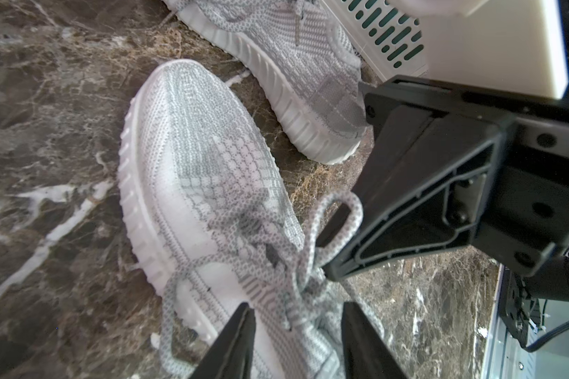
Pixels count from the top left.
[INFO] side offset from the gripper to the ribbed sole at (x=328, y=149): 2.4 centimeters to the right
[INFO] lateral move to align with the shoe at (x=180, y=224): 6.4 centimeters to the left
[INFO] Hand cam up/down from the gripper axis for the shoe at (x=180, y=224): Up
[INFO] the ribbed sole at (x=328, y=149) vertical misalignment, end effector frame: 2.3 centimeters up
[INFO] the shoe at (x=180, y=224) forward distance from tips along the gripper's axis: 4.0 centimeters
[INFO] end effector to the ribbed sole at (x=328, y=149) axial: 12.0 centimeters
